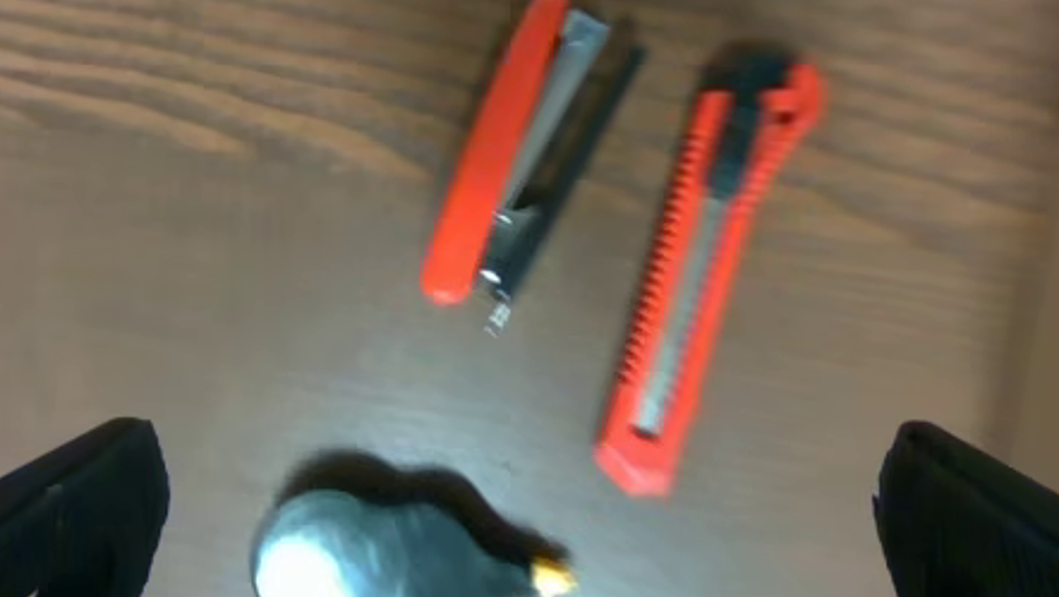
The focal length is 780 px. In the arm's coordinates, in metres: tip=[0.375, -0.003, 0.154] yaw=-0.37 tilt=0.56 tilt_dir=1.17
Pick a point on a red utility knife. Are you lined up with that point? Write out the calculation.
Red utility knife: pixel (758, 106)
Spot straight below the gripper: (504, 346)
Gap right in the picture: about 0.081 m
Gap up in the picture: about 0.078 m
Picture right, in the arm's axes = (cos(yaw), sin(yaw)) = (cos(-0.37), sin(-0.37)) = (0.932, -0.362)
Picture up, in the arm's axes = (-sin(yaw), cos(yaw)) = (0.362, 0.932)
Move = gap right * picture right + gap up * picture up = 0.081 * (0.932, -0.362) + 0.078 * (0.362, 0.932) = (0.104, 0.043) m
Goal = tip + move = (0.375, -0.003) + (0.104, 0.043) = (0.479, 0.040) m
Distance to move = sqrt(0.104^2 + 0.043^2) = 0.113 m
Lined up (within 0.02 m)? 0.113 >= 0.02, so no
